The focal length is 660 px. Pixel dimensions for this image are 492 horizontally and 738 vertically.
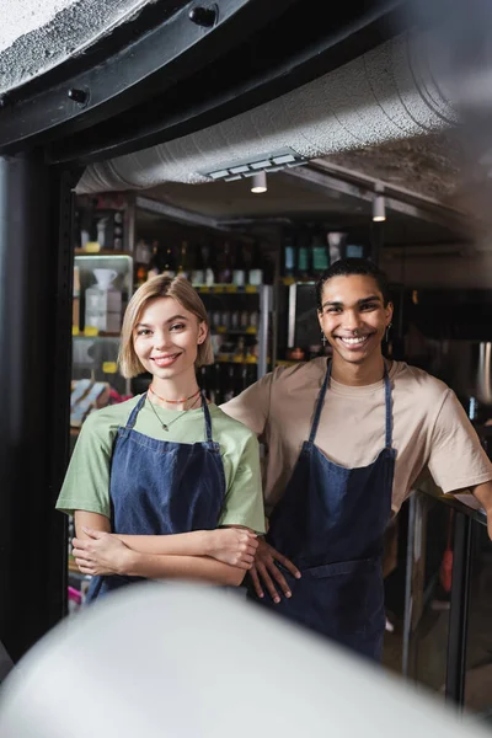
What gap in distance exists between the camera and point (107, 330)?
3979 millimetres

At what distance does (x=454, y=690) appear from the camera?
2.24 metres

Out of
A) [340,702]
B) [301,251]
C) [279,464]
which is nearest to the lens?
[340,702]

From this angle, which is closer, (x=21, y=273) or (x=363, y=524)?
(x=363, y=524)

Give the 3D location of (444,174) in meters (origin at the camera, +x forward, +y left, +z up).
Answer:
(3.64, -1.10, 1.08)

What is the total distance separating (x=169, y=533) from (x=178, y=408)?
30 cm

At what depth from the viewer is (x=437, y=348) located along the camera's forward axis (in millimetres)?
4273

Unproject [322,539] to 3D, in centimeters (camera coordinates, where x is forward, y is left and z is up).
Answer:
(177, -21, -46)

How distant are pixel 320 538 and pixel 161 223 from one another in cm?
403

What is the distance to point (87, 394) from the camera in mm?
3930

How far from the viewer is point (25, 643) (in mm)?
2217

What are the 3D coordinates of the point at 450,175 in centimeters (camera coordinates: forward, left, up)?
(359, -112, 106)

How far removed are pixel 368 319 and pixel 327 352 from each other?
2222 millimetres

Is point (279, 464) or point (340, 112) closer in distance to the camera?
point (340, 112)

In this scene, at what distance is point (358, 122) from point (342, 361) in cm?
61

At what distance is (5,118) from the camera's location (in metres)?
2.04

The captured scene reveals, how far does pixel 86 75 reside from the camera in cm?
175

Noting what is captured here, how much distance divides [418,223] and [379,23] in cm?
422

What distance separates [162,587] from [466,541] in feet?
6.18

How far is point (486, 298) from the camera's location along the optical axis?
16.6 ft

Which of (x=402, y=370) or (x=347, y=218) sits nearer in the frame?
(x=402, y=370)

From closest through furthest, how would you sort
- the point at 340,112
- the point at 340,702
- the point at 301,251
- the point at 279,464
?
the point at 340,702 → the point at 340,112 → the point at 279,464 → the point at 301,251

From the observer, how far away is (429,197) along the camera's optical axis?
13.5ft
